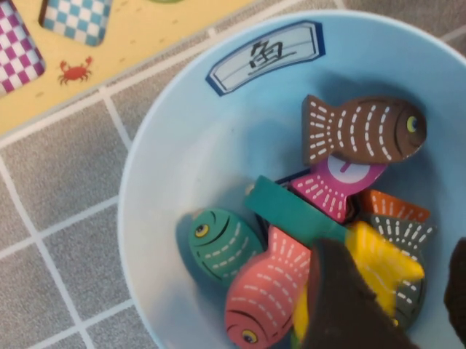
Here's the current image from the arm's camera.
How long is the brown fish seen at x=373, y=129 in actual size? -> That's around 4.0 centimeters.
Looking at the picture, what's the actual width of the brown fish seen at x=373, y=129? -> Approximately 2.1 centimeters.
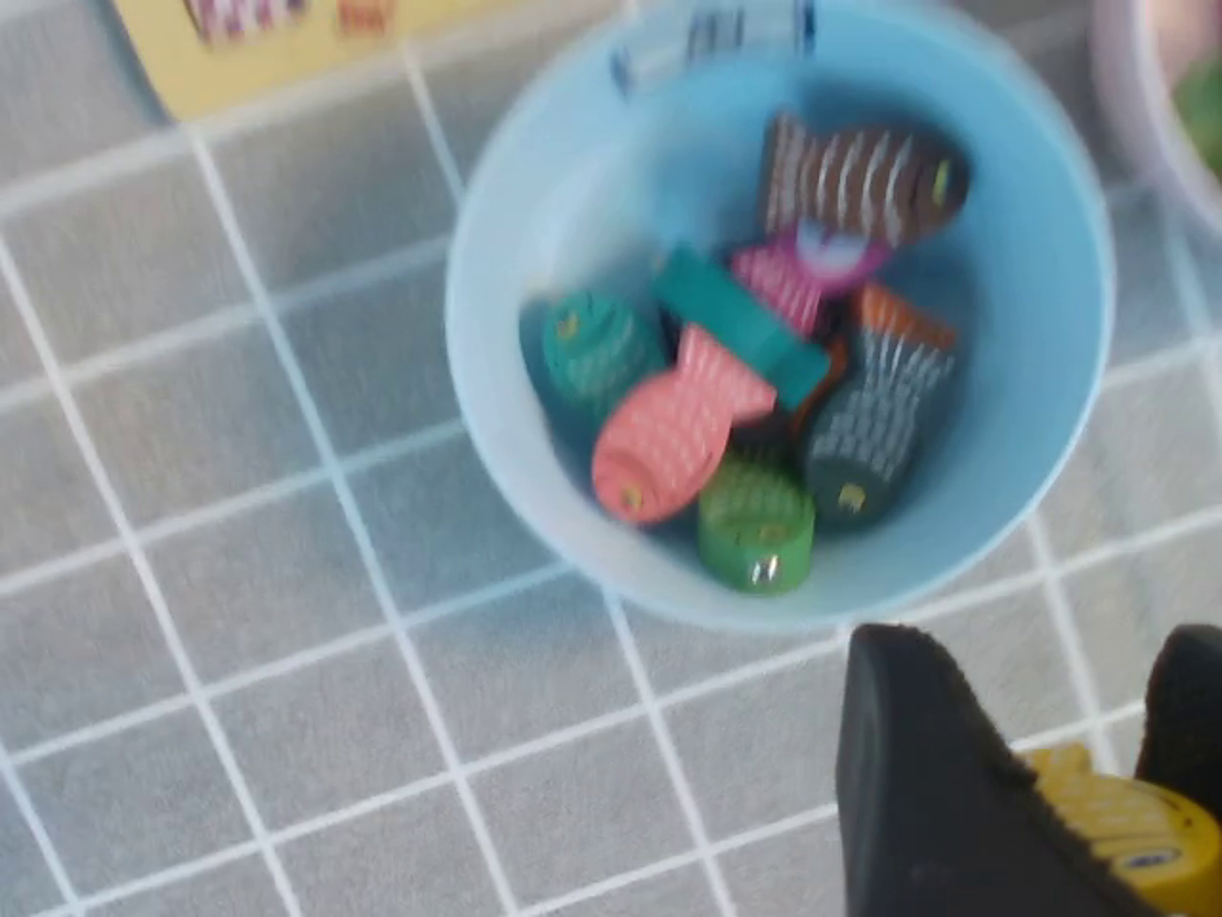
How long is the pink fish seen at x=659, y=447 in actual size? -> That's around 3.9 centimeters.
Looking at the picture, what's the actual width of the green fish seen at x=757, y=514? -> Approximately 2.2 centimeters.
